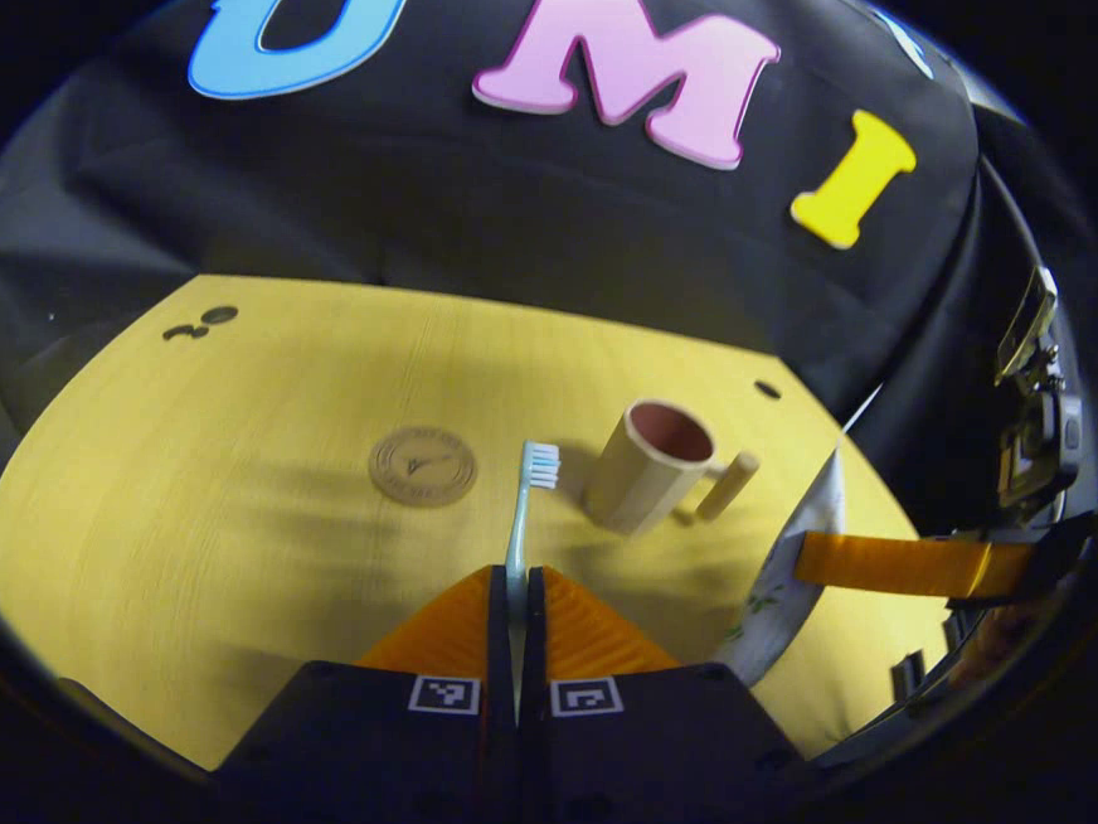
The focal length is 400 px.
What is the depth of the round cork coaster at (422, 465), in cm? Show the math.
Actual size ≈ 9.5 cm
Edges: (368, 466), (476, 466)
Apparent size = 476 − 368 = 108 px
Distance = focal length × actual size / apparent size = 400 × 9.5 / 108 = 35.2 cm
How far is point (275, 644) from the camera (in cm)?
17.2
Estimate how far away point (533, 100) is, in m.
0.340
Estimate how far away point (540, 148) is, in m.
0.399
